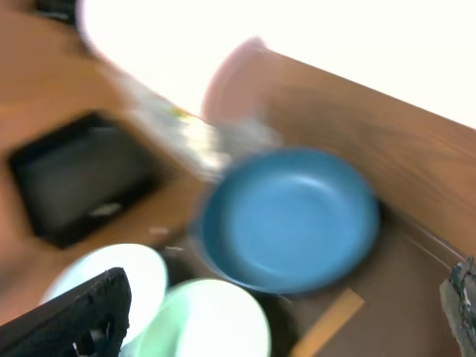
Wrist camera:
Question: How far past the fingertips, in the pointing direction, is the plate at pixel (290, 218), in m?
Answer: approx. 0.28m

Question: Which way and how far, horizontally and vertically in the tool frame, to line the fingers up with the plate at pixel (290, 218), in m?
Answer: right: 0.01m, down: 0.15m

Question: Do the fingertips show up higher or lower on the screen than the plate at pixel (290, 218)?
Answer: lower

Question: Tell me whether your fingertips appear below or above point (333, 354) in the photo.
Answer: above

